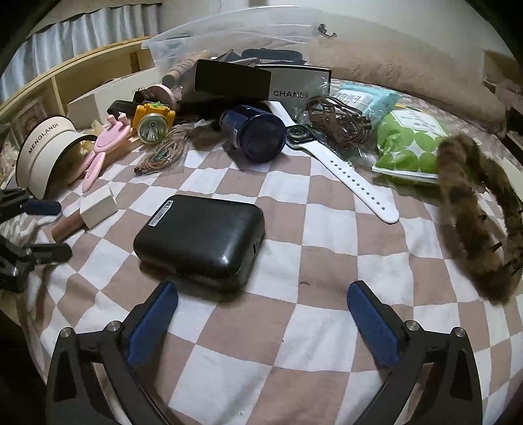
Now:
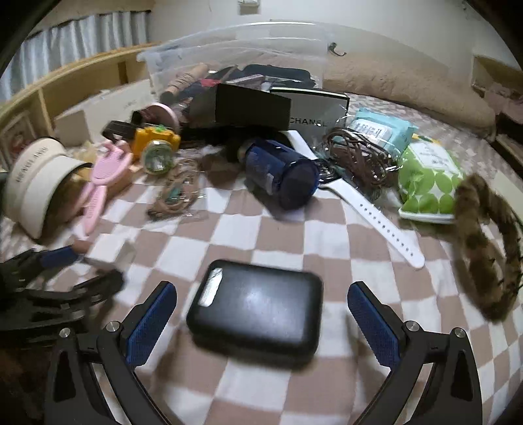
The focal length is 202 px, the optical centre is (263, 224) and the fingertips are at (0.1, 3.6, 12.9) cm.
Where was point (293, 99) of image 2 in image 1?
[273, 72]
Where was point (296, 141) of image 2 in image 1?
[276, 109]
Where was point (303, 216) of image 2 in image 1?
[268, 169]
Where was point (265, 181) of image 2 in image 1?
[233, 137]
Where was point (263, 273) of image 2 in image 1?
[208, 203]
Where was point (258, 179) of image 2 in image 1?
[231, 139]
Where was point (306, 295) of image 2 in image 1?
[240, 221]
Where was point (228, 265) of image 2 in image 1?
[181, 198]
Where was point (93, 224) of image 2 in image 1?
[90, 183]
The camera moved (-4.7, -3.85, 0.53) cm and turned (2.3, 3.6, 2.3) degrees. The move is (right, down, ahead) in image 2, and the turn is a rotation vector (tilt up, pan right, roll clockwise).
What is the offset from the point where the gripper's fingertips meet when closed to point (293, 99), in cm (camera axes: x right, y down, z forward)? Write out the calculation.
Same point in image 1: (273, 72)
Lens distortion: too large to triangulate
Depth by eye: about 24.1 cm
Right of the camera: about 4.1 cm
Down from the camera: about -17.5 cm
Offset = (right, down, depth) - fingertips = (4.1, -17.5, 24.1) - (0.1, 3.6, 12.9) = (4.0, -21.1, 11.2) cm
Between the fingers? no
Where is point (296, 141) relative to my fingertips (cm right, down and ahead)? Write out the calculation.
Same point in image 1: (276, 109)
Lens distortion: large, but it mostly cancels out here
Without the rotation = (276, 109) rotated by (-2.3, -3.6, -2.3) degrees = (259, 119)
Disparity in x = 259 - 296 = -37 px
Pixels from centre = 259 - 263 = -4 px
Depth = (focal length * move right - pixels from centre * move ahead) / disparity = (202 * (-4.7) - (-4) * 0.53) / (-37) = (-949.4 - (-2.12)) / (-37) = -947.28 / (-37) = 25.6 cm
Right of the camera: about 4.5 cm
Down from the camera: about -11.3 cm
Offset = (right, down, depth) - fingertips = (4.5, -11.3, 25.6) - (0.1, 3.6, 12.9) = (4.4, -14.9, 12.7) cm
Between the fingers? no
